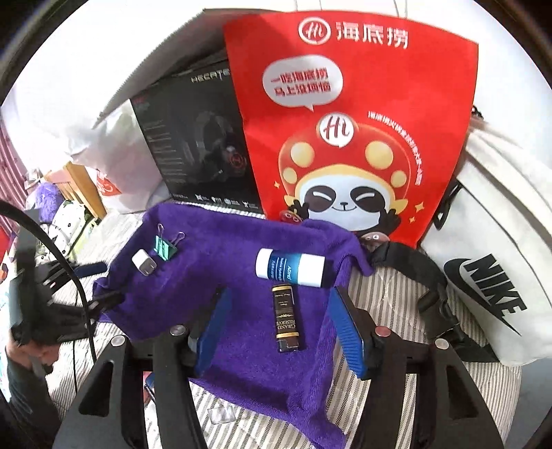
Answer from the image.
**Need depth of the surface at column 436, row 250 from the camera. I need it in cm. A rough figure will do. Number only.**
21

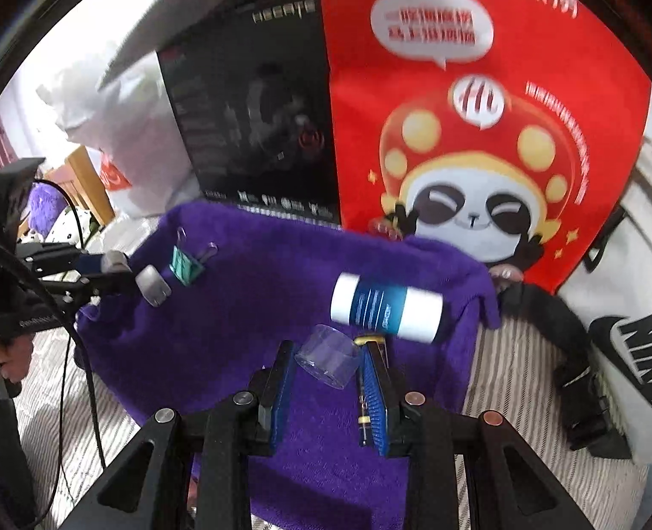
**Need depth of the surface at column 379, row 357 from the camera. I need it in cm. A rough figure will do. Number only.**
10

